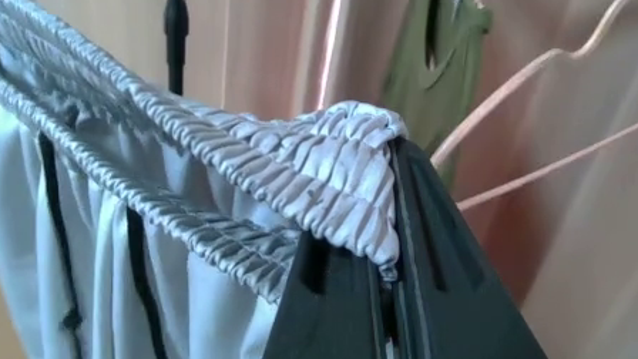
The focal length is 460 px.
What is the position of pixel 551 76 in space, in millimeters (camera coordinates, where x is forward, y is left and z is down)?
(474, -248, -110)

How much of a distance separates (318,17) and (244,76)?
170mm

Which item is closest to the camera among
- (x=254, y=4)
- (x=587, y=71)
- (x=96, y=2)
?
(x=587, y=71)

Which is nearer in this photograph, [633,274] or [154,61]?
[633,274]

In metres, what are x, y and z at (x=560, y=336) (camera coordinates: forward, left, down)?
(0.594, -0.319, 0.208)

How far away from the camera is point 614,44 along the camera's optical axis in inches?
16.92

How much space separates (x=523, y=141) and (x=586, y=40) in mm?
133

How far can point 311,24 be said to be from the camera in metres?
0.628

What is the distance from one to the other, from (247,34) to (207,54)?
5.22 inches

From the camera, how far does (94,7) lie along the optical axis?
36.79 inches

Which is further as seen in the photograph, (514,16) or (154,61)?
(154,61)

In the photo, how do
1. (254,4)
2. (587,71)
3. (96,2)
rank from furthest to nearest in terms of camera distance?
(96,2) → (254,4) → (587,71)

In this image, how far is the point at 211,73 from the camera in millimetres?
812

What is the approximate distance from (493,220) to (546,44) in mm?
233

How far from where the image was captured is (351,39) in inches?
23.82

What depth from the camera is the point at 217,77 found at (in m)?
0.814

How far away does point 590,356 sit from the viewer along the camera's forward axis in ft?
1.897

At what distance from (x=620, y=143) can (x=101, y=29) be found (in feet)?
3.091

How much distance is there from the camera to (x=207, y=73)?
814 mm

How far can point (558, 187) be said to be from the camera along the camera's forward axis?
1.697 feet

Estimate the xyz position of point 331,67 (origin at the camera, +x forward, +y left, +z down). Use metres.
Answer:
(0.637, -0.018, -0.155)

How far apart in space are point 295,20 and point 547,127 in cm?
36.2
